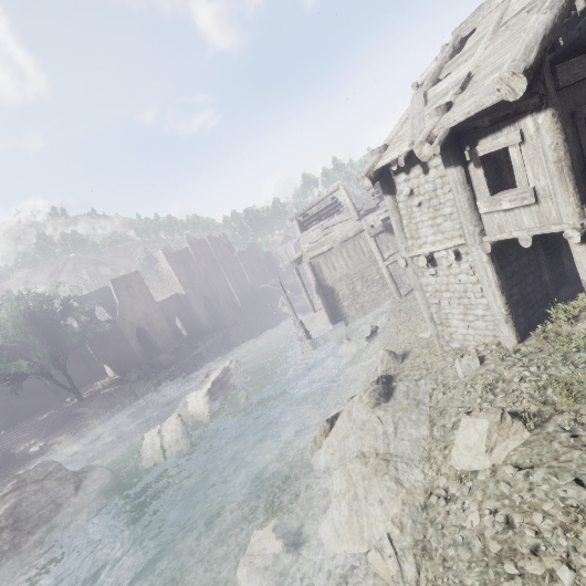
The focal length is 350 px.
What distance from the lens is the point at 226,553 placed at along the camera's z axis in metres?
9.92

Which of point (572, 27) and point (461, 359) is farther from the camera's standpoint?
point (572, 27)

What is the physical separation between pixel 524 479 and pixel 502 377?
3.13 metres

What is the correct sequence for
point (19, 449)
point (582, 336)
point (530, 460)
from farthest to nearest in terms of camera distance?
point (19, 449) → point (582, 336) → point (530, 460)

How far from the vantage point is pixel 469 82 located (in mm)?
8374

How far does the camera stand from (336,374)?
58.3 feet

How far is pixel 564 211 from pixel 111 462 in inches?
1030

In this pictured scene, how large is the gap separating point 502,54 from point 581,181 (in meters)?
3.30

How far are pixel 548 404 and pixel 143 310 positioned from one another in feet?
136

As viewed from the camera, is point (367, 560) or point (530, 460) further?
point (367, 560)

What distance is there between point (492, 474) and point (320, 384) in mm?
12167

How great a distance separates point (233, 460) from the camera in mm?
15251

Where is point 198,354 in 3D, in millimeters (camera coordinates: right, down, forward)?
(-10756, 7086, 40831)

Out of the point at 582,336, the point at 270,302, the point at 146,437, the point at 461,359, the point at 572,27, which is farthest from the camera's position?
the point at 270,302

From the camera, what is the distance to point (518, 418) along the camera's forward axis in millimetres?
6378

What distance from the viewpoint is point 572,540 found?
169 inches

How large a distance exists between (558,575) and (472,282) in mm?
6817

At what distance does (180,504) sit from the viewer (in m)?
14.1

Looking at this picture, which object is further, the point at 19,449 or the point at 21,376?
the point at 21,376

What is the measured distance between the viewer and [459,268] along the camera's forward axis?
9795mm

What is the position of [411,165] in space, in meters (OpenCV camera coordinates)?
(3.35, -3.57, 9.88)

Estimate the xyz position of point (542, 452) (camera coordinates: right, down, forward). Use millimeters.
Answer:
(4148, 2660, 5661)

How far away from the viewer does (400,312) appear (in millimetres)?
20912
